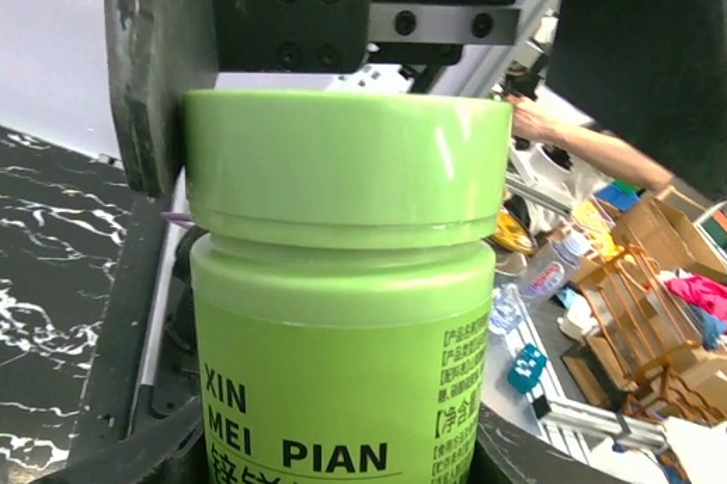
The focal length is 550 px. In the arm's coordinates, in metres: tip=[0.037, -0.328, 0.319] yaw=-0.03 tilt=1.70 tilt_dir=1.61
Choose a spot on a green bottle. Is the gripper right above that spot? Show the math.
Green bottle: at (348, 206)
Where the gripper would land: (338, 387)
Error right in the picture ≈ -0.036 m
Error up in the picture ≈ -0.041 m (as if seen from straight overhead; perspective puts the point's pixel above the landing spot)
Picture right, in the arm's axes = (cos(yaw), sin(yaw)) = (cos(-0.03), sin(-0.03)) = (1.000, -0.030)
Picture up, in the arm's axes = (-sin(yaw), cos(yaw)) = (0.030, 1.000)
Move = error right × picture right + error up × picture up = -0.036 × (1.000, -0.030) + (-0.041) × (0.030, 1.000) = (-0.037, -0.040) m
Goal = tip + move = (0.037, -0.328) + (-0.037, -0.040) = (0.000, -0.368) m
Length of the move = √((-0.037)² + (-0.040)²) = 0.054 m
Lined up (within 0.02 m)? 0.054 ≥ 0.02, so no
